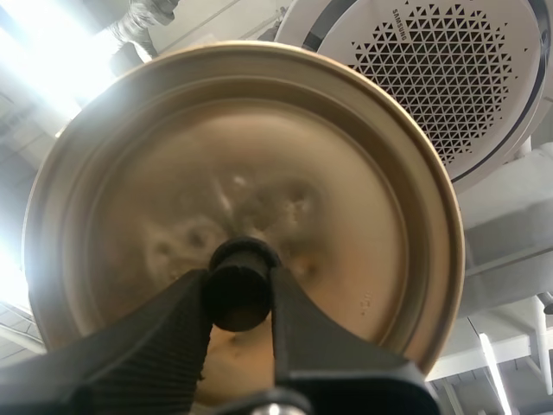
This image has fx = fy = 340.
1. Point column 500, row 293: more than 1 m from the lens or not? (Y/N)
Y
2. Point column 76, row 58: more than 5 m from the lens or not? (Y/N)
N
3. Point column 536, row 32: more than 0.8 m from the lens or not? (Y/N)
Y
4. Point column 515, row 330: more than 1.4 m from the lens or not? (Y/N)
Y
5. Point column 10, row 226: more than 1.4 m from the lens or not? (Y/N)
Y
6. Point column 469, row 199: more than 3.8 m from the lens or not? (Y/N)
N
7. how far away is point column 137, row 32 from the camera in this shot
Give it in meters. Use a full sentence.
By my estimate, point column 137, row 32 is 1.95 m from the camera.
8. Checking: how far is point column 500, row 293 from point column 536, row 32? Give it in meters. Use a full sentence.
Measured point to point, point column 500, row 293 and point column 536, row 32 are 1.50 m apart.
